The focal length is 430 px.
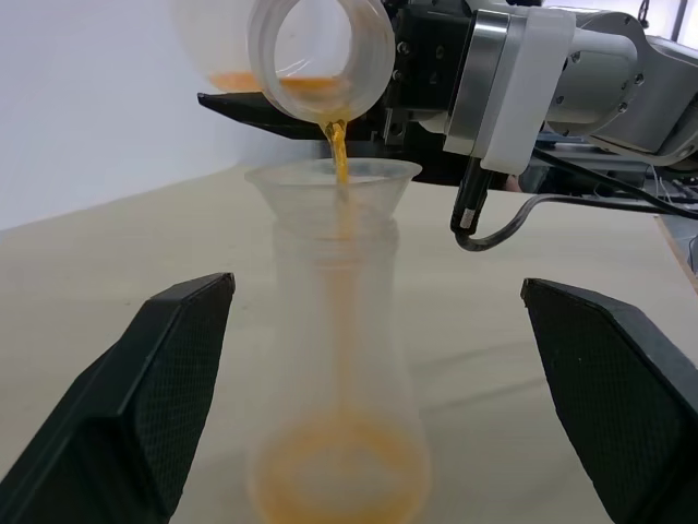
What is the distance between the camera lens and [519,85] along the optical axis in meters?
0.146

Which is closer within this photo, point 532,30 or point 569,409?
point 569,409

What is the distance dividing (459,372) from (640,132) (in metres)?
0.165

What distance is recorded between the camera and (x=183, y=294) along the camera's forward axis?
78mm

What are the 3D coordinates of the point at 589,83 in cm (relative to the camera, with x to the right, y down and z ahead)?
(9.7, -7.3, 17.1)

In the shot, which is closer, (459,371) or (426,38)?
(426,38)

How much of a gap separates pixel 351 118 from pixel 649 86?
0.137 m

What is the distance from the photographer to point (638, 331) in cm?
6.9

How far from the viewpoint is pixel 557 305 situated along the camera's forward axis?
88mm

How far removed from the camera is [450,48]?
0.499 ft

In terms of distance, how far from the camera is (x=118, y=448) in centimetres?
5.7

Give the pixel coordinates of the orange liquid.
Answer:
(340, 141)

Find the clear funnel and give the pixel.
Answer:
(329, 181)

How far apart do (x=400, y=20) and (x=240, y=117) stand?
3.02 inches

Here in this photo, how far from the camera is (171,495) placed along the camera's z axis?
0.222 feet

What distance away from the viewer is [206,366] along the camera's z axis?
0.271 ft

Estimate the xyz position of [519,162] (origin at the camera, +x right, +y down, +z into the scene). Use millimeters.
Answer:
(62, -37, 154)
